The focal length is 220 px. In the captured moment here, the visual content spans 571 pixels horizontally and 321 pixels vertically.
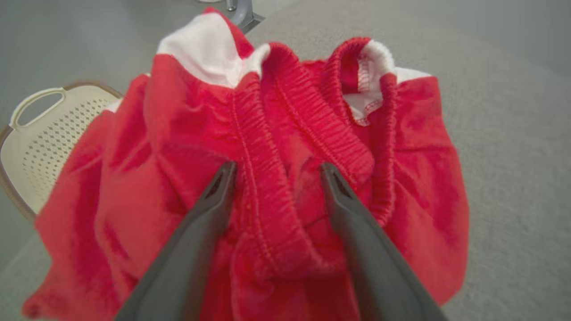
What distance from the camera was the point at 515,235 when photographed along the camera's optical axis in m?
0.123

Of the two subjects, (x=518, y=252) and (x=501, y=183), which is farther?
(x=501, y=183)

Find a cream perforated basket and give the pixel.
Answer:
(48,133)

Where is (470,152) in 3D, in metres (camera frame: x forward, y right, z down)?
(0.154, 0.133, 0.000)

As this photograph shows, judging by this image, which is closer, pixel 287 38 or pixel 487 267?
pixel 487 267

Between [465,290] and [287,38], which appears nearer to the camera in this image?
[465,290]

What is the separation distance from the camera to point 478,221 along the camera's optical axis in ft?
0.421

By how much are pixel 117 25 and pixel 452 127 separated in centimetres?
122.5

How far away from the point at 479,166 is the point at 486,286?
0.255 ft

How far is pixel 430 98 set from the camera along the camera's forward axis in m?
0.136

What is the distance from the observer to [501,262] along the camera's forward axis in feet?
0.382

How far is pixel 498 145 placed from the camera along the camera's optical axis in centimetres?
15.6

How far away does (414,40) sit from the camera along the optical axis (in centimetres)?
23.2

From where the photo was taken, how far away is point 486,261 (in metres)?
0.117

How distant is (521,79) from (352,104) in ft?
0.651

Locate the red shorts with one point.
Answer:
(178, 147)

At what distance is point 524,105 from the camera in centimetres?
17.7

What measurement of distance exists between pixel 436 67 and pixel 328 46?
10.6 centimetres

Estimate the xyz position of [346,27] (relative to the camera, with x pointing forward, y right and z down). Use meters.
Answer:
(0.255, 0.071, -0.149)
